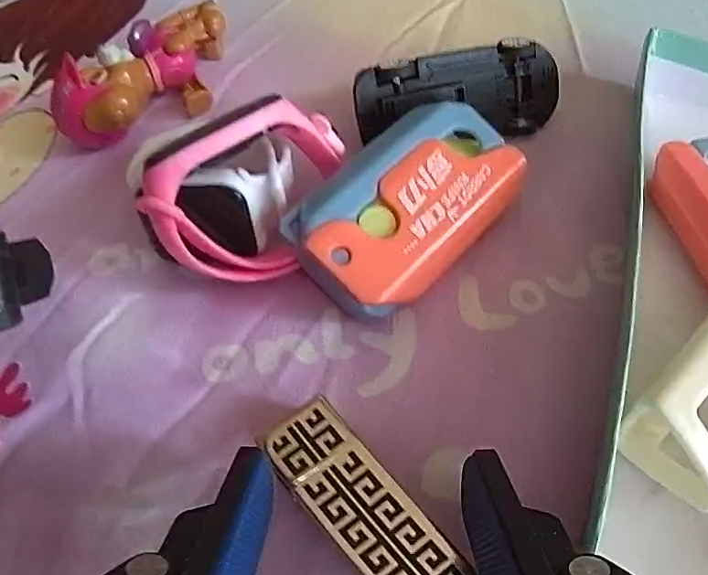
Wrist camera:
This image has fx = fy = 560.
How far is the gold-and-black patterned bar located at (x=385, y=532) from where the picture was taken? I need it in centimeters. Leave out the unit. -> 11.6
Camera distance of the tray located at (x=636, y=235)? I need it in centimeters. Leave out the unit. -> 13.4
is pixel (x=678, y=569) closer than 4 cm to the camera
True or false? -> False
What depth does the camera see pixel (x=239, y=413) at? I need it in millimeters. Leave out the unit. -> 146
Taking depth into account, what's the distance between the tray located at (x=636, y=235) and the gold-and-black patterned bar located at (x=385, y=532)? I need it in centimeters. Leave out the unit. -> 9.7
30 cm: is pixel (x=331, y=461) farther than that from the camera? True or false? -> False
